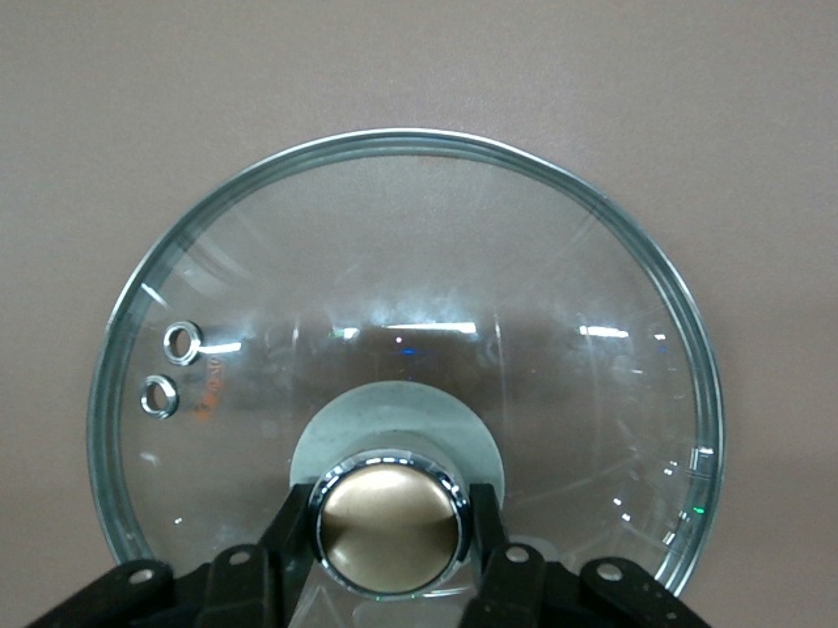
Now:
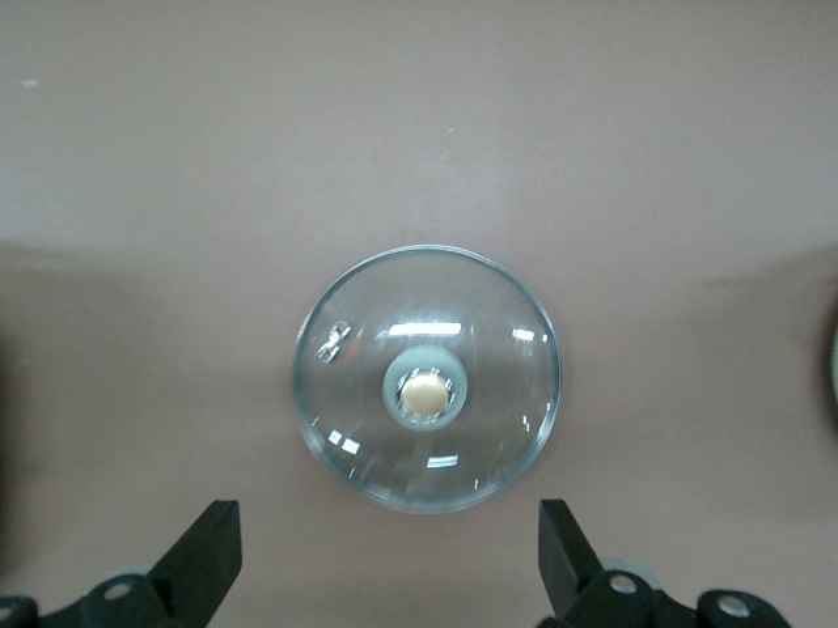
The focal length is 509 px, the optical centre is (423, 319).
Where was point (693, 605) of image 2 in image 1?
on the gripper
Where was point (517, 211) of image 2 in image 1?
[615, 42]
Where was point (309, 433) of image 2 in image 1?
hidden
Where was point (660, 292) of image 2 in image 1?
out of view
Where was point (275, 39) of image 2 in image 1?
out of view
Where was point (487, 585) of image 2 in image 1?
out of view
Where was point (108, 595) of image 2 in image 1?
on the gripper
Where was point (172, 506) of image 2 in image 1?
out of view
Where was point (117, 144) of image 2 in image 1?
out of view
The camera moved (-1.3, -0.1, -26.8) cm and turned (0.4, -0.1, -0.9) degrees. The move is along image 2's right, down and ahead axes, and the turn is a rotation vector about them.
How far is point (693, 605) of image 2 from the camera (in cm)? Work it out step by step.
In image 1: it moves with the camera, so can't triangulate
Depth by eye ≈ 46.6 cm
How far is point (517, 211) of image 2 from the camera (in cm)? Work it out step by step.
In image 1: (615, 42)
Lens distortion: small
With the camera's turn undone = (615, 42) rotated by (-0.4, 0.1, 0.9) degrees = (620, 49)
Parallax in y = 49 - 211 = -162 px
Pixels from centre = 49 - 319 = -270 px
Depth = (focal length * move down - pixels from centre * move ahead) / parallax = (509 * (-0.1) - (-270) * (-26.8)) / (-162) = (-50.9 - 7236) / (-162) = -7286.9 / (-162) = 45.0 cm
